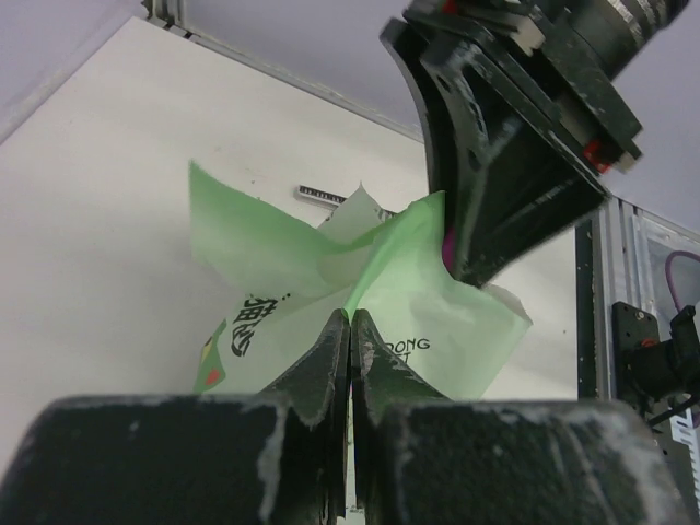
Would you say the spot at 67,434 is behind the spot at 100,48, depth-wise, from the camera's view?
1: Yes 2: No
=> 2: No
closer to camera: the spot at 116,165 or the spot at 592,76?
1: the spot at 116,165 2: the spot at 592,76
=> 2: the spot at 592,76
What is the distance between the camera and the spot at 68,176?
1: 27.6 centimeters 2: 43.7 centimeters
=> 2: 43.7 centimeters
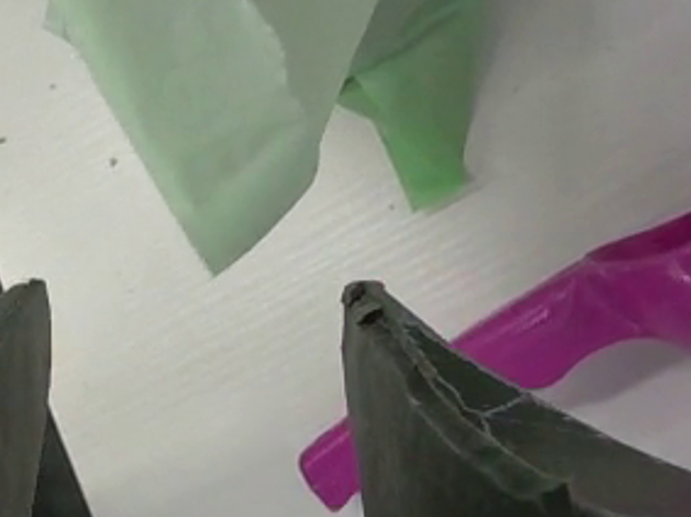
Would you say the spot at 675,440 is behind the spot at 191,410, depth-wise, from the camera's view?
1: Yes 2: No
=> 2: No
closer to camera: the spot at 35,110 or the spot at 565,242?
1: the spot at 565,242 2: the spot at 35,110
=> 1: the spot at 565,242
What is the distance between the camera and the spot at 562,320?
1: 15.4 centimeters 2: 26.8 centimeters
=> 2: 26.8 centimeters
